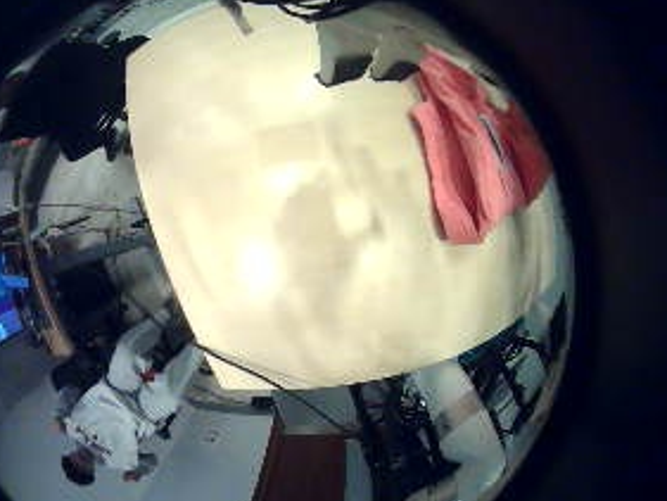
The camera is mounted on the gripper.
real distance the spot at pixel 350,243 to the spot at pixel 286,219 - 3.1 inches
the spot at pixel 366,364 distance from lens - 9.9 inches
estimated depth of the spot at pixel 200,150 - 6.6 inches
